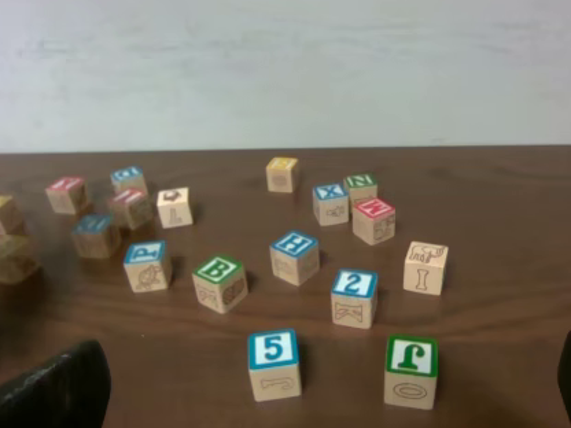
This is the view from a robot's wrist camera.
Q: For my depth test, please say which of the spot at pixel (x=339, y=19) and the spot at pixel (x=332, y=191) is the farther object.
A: spot at pixel (x=339, y=19)
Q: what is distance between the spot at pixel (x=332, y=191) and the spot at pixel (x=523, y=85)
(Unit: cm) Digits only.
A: 30.6
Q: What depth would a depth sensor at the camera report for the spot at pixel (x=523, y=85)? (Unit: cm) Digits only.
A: 53.9
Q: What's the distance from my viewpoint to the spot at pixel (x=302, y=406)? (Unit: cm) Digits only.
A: 27.4
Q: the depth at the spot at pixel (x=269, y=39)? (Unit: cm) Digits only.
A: 55.7
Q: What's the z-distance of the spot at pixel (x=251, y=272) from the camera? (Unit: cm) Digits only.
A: 39.5
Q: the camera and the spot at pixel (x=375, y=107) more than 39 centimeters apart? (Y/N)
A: Y
